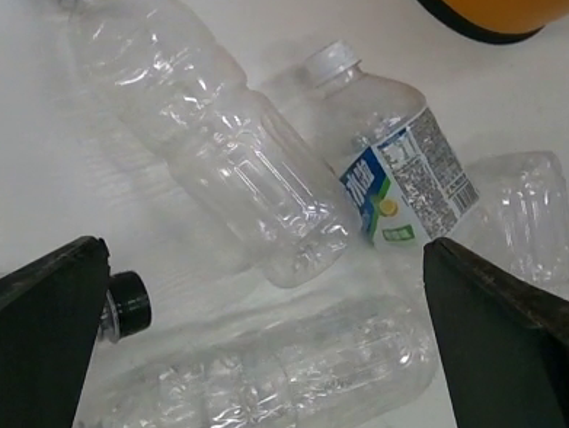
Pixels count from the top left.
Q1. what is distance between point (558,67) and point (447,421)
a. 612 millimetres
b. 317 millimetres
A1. b. 317 millimetres

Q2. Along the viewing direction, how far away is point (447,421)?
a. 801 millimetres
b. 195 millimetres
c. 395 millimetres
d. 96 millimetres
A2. c. 395 millimetres

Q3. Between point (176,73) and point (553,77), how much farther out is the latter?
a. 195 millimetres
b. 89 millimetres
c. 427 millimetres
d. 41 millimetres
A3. a. 195 millimetres

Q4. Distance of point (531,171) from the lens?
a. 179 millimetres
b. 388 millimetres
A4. b. 388 millimetres

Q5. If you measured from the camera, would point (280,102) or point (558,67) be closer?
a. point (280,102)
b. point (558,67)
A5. a. point (280,102)

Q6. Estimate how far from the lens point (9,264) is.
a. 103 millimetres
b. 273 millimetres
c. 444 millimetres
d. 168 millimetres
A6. b. 273 millimetres

